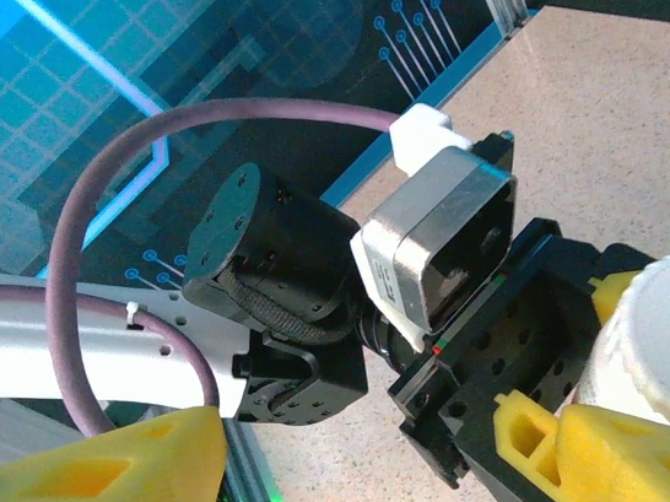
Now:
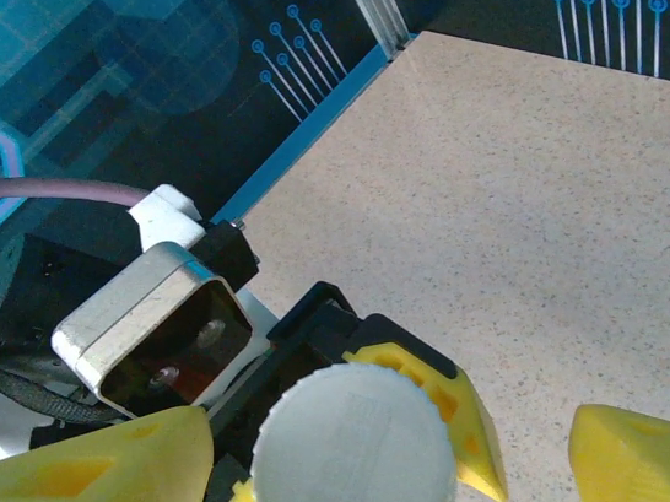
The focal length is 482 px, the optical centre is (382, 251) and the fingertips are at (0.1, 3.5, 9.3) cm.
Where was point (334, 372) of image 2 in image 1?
out of view
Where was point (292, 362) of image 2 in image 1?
[530, 289]
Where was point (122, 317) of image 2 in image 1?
[435, 207]
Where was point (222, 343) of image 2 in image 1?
[491, 254]
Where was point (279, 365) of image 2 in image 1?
[518, 291]
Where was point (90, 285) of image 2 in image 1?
[307, 216]
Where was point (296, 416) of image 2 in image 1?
[661, 296]
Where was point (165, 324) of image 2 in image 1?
[476, 216]
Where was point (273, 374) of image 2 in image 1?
[513, 300]
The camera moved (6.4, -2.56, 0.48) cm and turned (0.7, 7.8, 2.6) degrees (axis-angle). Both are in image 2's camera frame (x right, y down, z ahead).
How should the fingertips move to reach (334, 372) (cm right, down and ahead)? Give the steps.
Match in image 1: out of view, so can't triangulate
Estimated depth ~ 10.3 cm
Right of the camera = (x - centre x) * depth / focal length = (334 - 382) * 10.3 / 482 = -1.0 cm
Down from the camera = (y - centre y) * depth / focal length = (372 - 251) * 10.3 / 482 = 2.6 cm
From the fingertips = (right, down, depth) - fingertips = (-1.0, 2.6, 10.3) - (0.1, 3.5, 9.3) = (-1.1, -0.9, 1.0) cm
Between the fingers? maybe
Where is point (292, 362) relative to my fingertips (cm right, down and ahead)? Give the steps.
Match in image 1: (530, 289)
Lens distortion: small
With the camera's turn undone = (530, 289) rotated by (-0.7, -7.8, -2.6) degrees = (462, 289)
Shift in x = 462 - 292 = 170 px
Pixels from centre = 462 - 382 = 80 px
Depth = (focal length * move right - pixels from centre * move ahead) / shift = (482 * 6.4 - 80 * 0.48) / 170 = (3084.8 - 38.4) / 170 = 3046.4 / 170 = 17.9 cm
Right of the camera = (x - centre x) * depth / focal length = (292 - 382) * 17.9 / 482 = -3.3 cm
Down from the camera = (y - centre y) * depth / focal length = (362 - 251) * 17.9 / 482 = 4.1 cm
From the fingertips = (right, down, depth) - fingertips = (-3.3, 4.1, 17.9) - (0.1, 3.5, 9.3) = (-3.4, 0.6, 8.6) cm
Between the fingers? no
